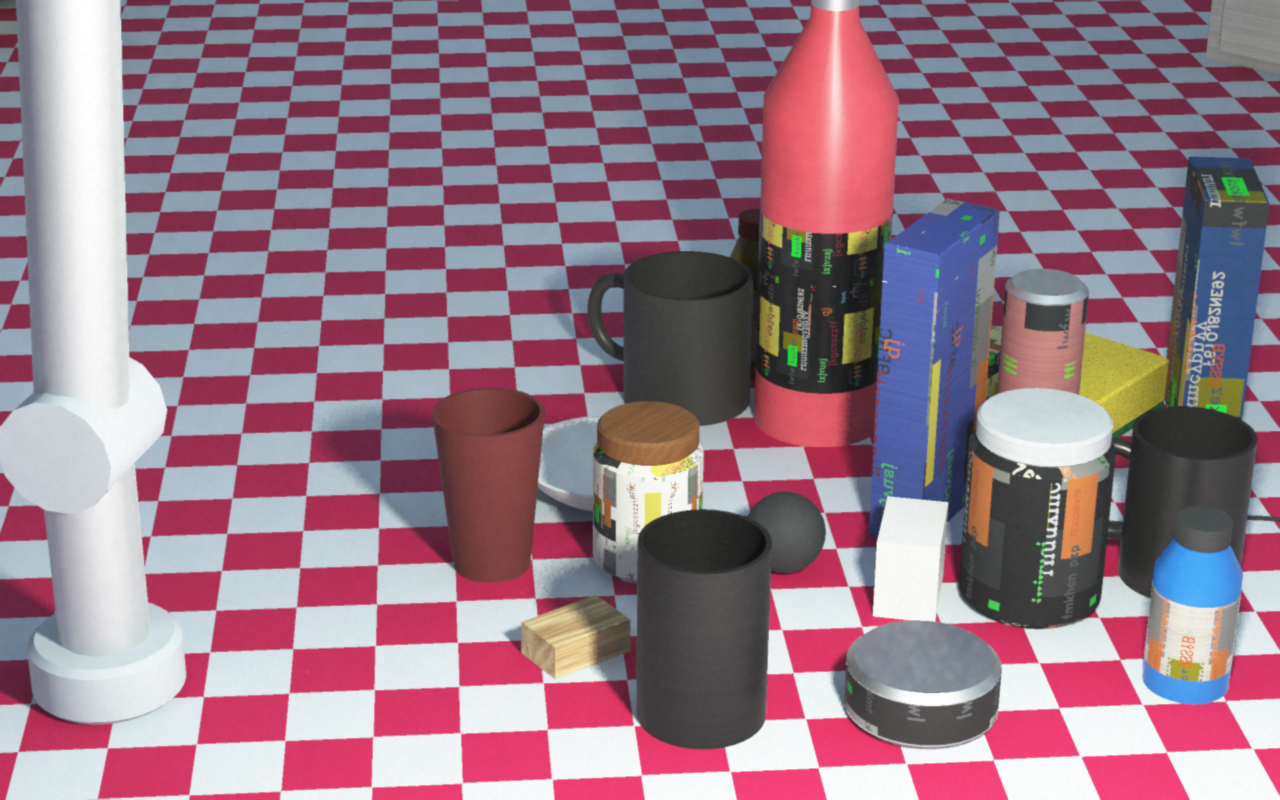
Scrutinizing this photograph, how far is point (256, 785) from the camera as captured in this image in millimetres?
1263

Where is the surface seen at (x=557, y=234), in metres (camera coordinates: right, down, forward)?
(-0.068, -0.136, 1.974)

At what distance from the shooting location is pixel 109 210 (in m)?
1.208

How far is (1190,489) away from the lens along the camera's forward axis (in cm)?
140.5

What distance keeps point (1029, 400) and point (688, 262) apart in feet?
1.170

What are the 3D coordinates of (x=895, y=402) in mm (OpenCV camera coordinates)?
(156, 2, 1466)

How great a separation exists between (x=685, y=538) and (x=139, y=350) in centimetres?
60.3

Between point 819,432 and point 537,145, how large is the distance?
0.641 m

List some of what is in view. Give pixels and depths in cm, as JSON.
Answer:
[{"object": "jar", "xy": [641, 477], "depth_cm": 141.9}, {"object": "cup", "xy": [490, 478], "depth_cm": 141.8}]

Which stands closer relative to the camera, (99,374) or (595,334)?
(99,374)

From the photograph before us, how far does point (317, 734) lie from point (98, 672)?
123mm

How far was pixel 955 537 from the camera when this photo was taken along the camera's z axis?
1.512 m

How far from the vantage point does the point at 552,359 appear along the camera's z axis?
175.1 cm

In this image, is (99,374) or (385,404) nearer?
(99,374)

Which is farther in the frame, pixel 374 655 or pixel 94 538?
pixel 374 655

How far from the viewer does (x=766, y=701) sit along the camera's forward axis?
1321 mm

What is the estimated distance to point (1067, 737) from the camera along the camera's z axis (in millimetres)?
1309

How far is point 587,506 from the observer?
1.513 meters
